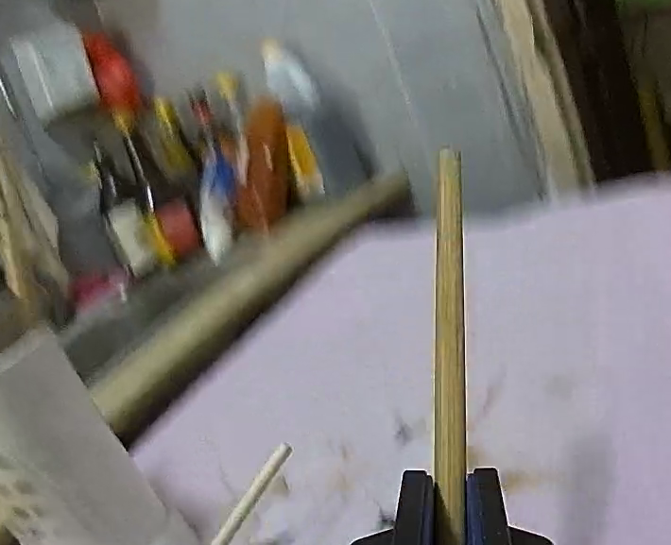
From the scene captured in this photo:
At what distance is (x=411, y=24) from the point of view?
74.8 cm

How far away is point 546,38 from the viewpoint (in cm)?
69.1

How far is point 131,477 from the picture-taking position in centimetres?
23.7

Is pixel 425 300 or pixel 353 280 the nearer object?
pixel 425 300

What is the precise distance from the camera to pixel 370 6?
76.4 cm

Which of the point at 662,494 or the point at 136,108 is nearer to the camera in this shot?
the point at 662,494

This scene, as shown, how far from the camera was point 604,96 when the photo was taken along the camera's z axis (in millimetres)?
1286

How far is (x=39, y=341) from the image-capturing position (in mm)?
215

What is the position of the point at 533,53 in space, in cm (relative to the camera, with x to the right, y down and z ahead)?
(24.5, -29.2, 68.9)

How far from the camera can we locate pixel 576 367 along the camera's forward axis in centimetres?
25.9

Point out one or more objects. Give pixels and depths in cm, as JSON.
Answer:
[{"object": "darker bamboo chopstick", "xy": [449, 311], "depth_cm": 13.6}]

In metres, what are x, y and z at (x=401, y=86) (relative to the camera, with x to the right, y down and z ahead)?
(0.086, -0.267, 0.801)

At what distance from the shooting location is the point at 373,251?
1.748ft

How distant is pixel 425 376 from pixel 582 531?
145 millimetres

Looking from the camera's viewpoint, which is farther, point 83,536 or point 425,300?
point 425,300

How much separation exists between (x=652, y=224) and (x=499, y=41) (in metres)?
0.449

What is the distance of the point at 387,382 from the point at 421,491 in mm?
222

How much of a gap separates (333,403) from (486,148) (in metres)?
0.553
